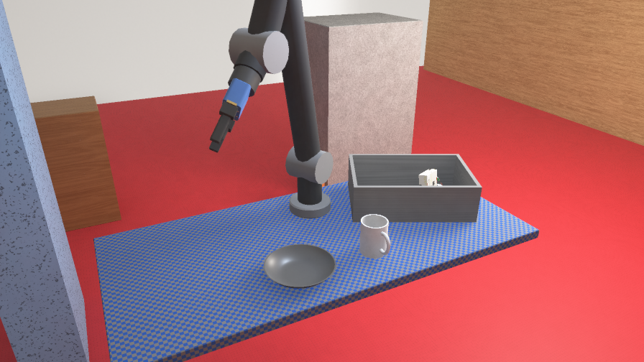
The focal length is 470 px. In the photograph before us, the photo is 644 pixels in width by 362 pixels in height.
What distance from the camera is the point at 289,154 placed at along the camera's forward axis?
4.710ft

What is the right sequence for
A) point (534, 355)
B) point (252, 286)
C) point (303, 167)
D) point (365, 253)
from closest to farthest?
point (252, 286), point (365, 253), point (303, 167), point (534, 355)

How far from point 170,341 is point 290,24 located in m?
0.788

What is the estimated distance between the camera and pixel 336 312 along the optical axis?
211.9cm

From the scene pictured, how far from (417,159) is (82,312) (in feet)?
5.008

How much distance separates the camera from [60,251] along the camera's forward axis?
171.5 cm

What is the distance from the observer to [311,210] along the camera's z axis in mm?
1448

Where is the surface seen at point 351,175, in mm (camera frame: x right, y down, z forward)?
(94, -17, 1483)

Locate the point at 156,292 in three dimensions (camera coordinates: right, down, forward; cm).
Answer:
(-40.2, 27.1, 114.2)

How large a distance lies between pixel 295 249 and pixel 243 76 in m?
0.473

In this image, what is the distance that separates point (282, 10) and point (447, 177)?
84.9 centimetres

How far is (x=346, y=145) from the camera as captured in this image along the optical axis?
9.690 ft

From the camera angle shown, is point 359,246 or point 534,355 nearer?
point 359,246

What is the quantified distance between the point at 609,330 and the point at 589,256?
0.592 metres

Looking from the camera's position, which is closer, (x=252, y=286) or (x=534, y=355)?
(x=252, y=286)

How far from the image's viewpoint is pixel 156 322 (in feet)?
3.440

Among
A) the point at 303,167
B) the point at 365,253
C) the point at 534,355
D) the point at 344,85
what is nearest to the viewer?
the point at 365,253

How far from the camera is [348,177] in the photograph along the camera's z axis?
1.624 m

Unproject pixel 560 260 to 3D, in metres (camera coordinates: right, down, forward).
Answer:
(1.263, 0.420, 2.488)

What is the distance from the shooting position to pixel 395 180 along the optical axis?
1660 mm

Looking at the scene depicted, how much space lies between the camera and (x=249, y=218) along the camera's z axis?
1463 millimetres

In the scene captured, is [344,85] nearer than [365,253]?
No

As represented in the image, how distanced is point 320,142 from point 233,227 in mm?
1622
